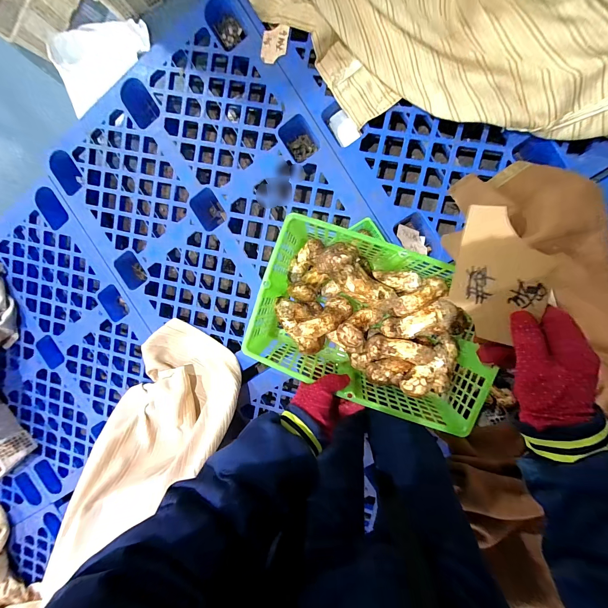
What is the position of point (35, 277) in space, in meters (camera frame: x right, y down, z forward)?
(-1.169, -0.117, 1.264)

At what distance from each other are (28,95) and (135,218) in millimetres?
850

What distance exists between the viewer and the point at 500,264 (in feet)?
0.957

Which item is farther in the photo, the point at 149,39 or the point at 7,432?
the point at 7,432

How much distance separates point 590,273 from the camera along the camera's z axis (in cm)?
76.6

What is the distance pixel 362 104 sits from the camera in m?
0.915

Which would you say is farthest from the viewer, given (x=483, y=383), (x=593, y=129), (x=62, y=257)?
(x=62, y=257)

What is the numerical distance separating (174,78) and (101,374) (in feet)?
4.042

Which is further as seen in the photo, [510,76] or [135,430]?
[135,430]

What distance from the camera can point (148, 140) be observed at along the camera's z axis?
108.3 cm

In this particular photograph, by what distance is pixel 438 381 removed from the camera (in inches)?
17.49

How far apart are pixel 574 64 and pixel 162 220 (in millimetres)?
1303

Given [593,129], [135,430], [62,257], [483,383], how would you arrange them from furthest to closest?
[62,257]
[135,430]
[593,129]
[483,383]

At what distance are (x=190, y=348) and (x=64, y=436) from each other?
2.620 feet

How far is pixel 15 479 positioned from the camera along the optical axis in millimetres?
1395

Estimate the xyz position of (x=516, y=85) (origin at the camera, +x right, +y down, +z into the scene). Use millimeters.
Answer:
(568, -584, 775)

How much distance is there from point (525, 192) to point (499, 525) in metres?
0.857

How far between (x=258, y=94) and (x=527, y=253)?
1135 mm

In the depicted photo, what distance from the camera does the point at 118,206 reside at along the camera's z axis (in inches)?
45.35

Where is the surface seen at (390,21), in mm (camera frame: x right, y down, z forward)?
(240, -785, 807)

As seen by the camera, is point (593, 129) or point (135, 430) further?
point (135, 430)

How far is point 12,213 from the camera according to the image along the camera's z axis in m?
1.212

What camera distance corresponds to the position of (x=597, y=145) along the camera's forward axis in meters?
0.802
